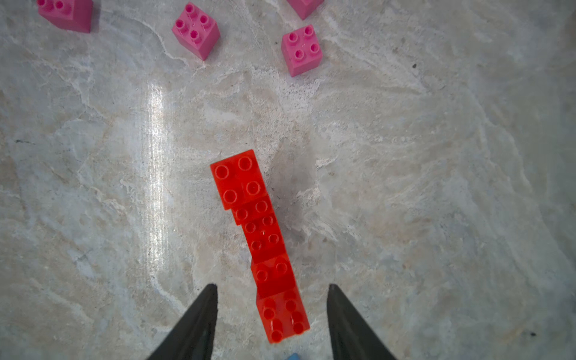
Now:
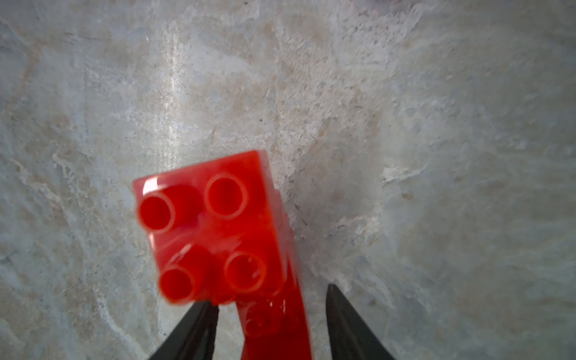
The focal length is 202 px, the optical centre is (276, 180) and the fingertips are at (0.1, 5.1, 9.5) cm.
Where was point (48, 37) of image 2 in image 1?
[119, 112]
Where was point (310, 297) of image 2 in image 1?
[288, 243]
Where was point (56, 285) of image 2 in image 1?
[120, 268]
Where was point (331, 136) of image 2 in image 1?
[286, 147]
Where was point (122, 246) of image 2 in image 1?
[166, 232]
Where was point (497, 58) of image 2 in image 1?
[359, 99]
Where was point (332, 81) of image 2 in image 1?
[281, 119]
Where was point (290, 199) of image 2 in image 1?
[268, 185]
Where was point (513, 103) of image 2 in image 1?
[371, 119]
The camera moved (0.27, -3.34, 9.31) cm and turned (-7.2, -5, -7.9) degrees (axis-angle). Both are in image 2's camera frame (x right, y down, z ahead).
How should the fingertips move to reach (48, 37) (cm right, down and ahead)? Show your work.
Same point in image 1: (119, 112)
Lens distortion: small
With the camera's turn undone = (119, 112) rotated by (7.2, 5, 7.9) degrees = (150, 67)
Parallax in x = 150 - 48 = 102 px
Pixels from centre = 150 - 276 = -126 px
Depth = (focal length · move right - pixels from centre · move ahead) / parallax = (202 · 0.27 - (-126) · 9.31) / 102 = (54.54 - (-1173.06)) / 102 = 1227.6 / 102 = 12.0 cm
Right of the camera ≈ -13.6 cm
Down from the camera ≈ -8.0 cm
From the fingertips = (right, down, depth) - fingertips = (-13.6, -8.0, 12.0) - (0.1, 5.1, 9.5) = (-13.7, -13.1, 2.5) cm
Between the fingers? no
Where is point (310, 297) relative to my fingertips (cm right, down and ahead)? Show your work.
Same point in image 1: (288, 243)
Lens distortion: small
With the camera's turn undone = (288, 243) rotated by (7.2, 5, 7.9) degrees = (298, 219)
Parallax in y = 219 - 297 = -78 px
Pixels from centre = 219 - 180 = 39 px
Depth = (focal length · move down - pixels from centre · move ahead) / parallax = (202 · (-3.34) - 39 · 9.31) / (-78) = (-674.68 - 363.09) / (-78) = -1037.77 / (-78) = 13.3 cm
Right of the camera ≈ 2.3 cm
Down from the camera ≈ 7.2 cm
From the fingertips = (right, down, depth) - fingertips = (2.3, 7.2, 13.3) - (0.1, 5.1, 9.5) = (2.2, 2.1, 3.8) cm
Between the fingers? no
